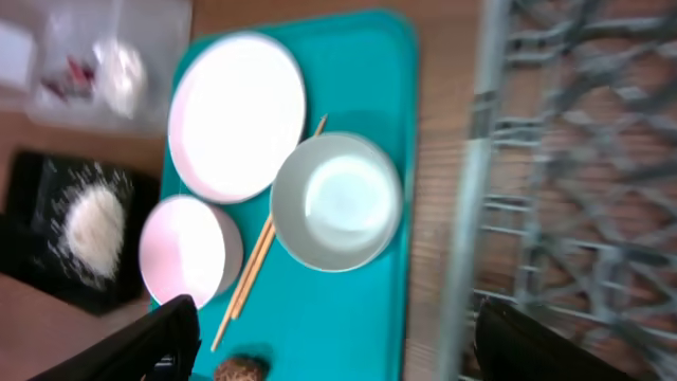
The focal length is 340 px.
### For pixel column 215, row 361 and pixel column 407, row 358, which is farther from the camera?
Pixel column 215, row 361.

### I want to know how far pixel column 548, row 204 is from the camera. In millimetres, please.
267mm.

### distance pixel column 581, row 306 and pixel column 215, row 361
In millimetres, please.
361mm.

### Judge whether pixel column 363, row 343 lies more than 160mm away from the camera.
Yes.

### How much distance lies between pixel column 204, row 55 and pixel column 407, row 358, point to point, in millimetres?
389mm.

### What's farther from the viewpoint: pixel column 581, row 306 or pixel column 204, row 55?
Pixel column 204, row 55.

